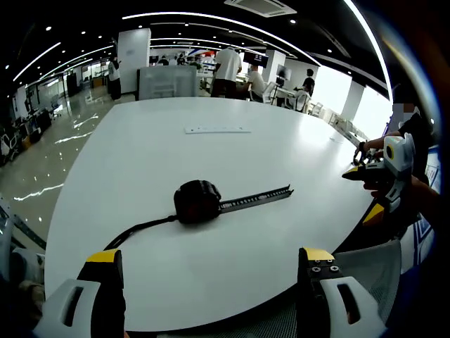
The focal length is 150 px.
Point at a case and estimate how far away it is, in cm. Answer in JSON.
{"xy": [198, 201], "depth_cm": 25.8}
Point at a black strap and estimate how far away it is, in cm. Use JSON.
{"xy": [137, 228], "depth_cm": 25.2}
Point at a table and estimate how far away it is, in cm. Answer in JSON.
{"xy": [232, 158], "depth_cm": 45.2}
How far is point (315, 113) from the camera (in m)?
3.549
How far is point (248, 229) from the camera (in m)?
0.288
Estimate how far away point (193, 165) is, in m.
0.408
